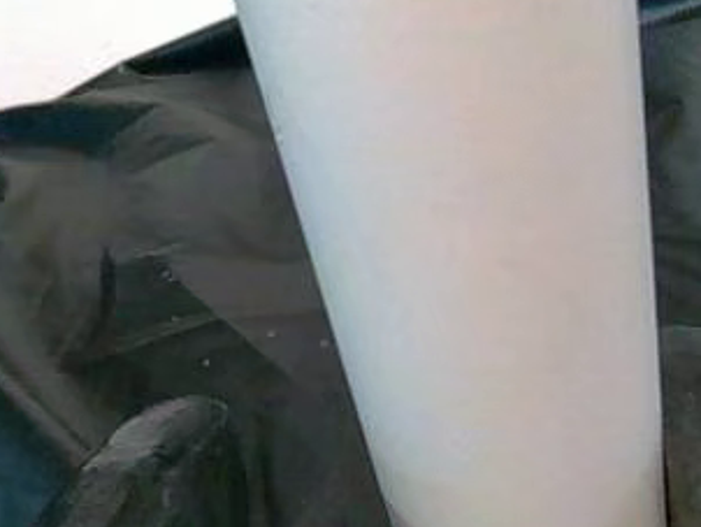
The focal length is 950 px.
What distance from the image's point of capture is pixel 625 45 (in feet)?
0.236

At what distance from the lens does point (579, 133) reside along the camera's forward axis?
7.0 centimetres

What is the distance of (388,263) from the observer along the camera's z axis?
0.243 ft

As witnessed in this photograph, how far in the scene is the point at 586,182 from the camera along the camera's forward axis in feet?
0.234

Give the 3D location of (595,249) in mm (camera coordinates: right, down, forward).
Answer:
(19, -1, 73)

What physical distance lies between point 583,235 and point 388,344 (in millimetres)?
18

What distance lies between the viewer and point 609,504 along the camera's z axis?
81 millimetres

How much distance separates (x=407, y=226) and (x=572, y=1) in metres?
0.020

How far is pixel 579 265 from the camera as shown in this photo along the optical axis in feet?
0.239

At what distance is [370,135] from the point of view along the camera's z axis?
0.069 metres

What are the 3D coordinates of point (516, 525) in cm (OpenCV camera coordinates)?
(1.4, 2.3, 8.1)

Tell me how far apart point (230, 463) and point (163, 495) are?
0.020 m

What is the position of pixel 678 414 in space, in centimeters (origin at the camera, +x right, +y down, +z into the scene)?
(3.1, 1.4, 8.9)

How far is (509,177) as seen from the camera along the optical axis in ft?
0.227

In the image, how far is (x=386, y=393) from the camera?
80mm

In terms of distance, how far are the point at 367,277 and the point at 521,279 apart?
12mm
